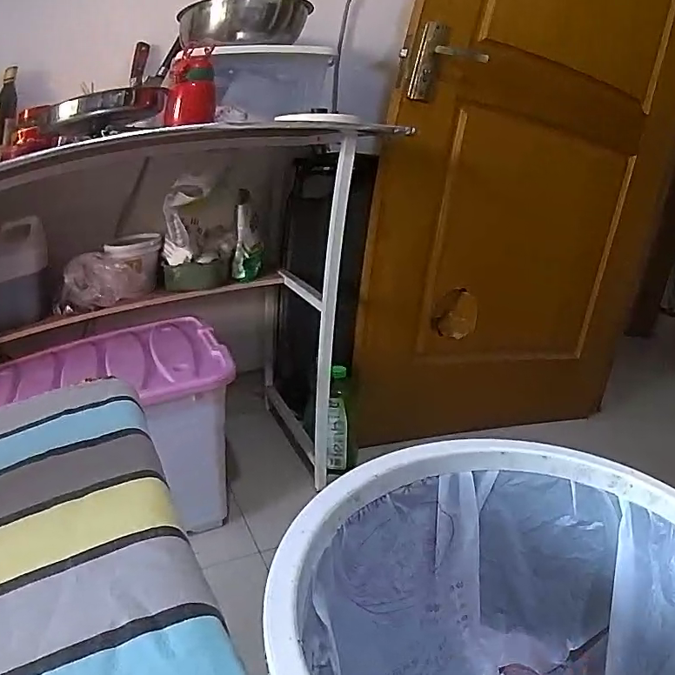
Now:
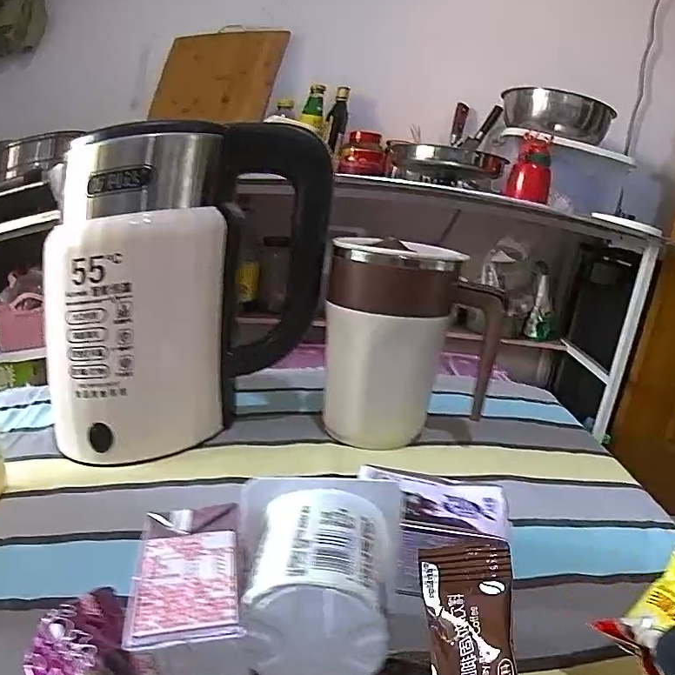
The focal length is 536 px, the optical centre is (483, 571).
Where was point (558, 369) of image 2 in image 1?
[282, 305]
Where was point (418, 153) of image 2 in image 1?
[62, 113]
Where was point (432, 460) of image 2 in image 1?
out of view
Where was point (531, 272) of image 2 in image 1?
[233, 206]
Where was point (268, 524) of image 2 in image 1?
out of view
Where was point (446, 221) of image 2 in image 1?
[135, 175]
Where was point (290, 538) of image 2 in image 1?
out of view
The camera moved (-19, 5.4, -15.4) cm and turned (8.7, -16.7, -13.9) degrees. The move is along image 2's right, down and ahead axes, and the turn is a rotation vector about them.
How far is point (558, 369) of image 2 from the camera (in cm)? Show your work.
In image 1: (282, 305)
Lens distortion: too large to triangulate
Depth ≈ 137.0 cm
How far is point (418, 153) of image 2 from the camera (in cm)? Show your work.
In image 1: (62, 113)
Lens distortion: too large to triangulate
Depth ≈ 75.4 cm
